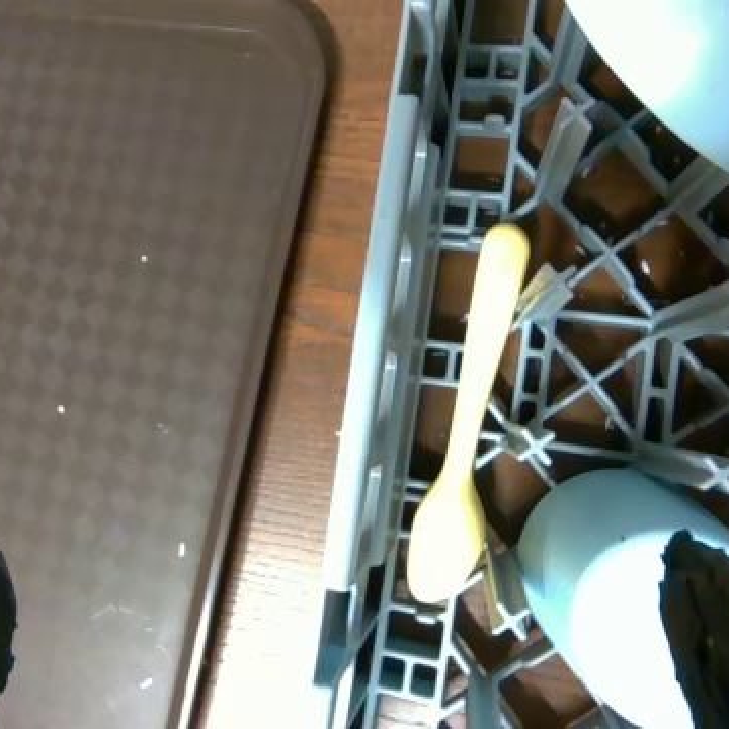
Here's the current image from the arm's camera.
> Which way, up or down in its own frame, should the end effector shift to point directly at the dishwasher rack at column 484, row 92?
up
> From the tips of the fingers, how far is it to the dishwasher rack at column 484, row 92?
25.9 centimeters
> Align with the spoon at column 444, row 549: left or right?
right
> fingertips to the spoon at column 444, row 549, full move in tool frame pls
4.8 centimeters to the right, 10.9 centimeters down, 13.9 centimeters forward
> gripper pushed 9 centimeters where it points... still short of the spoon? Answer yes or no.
yes
